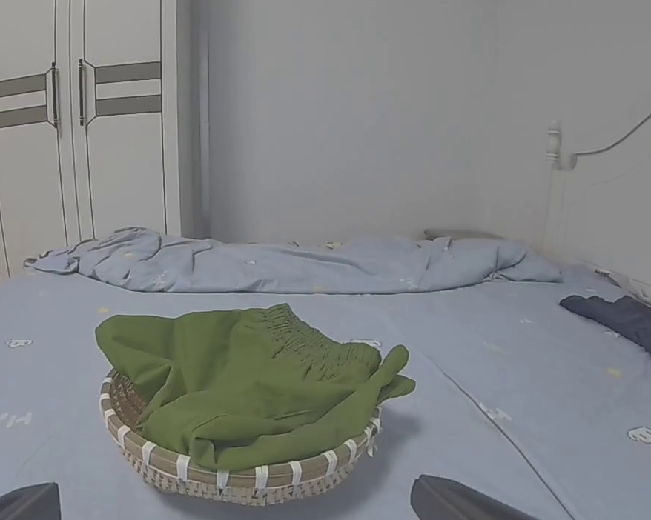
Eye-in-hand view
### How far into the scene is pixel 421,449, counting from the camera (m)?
Estimated at 0.397 m.

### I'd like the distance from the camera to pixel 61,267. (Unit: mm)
I'd estimate 928 mm.

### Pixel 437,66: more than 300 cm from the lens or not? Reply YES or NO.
NO

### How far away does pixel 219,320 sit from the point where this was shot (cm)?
Around 44.6 cm.

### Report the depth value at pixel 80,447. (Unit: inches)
12.5 in or so.

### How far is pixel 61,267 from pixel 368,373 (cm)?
Best guess: 97.3 cm.

